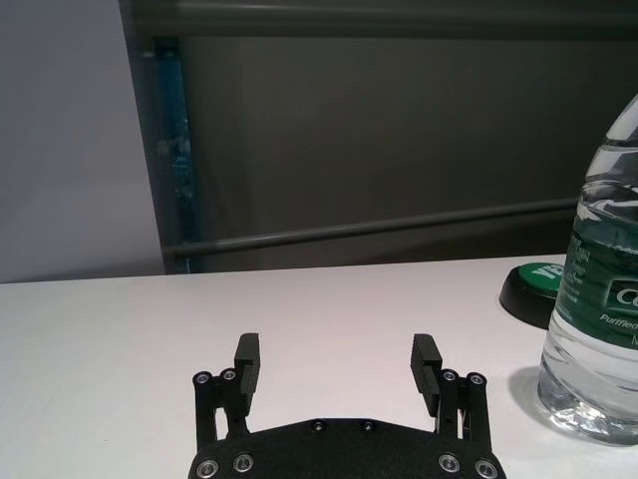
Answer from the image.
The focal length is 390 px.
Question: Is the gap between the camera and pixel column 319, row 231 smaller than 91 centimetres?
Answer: Yep.

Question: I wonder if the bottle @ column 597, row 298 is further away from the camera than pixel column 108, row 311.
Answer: Nope.

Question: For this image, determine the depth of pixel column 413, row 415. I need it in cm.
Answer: 26.0

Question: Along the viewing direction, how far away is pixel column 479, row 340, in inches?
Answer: 13.1

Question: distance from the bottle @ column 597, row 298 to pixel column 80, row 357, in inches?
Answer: 15.1

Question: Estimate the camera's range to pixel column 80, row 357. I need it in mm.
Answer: 333

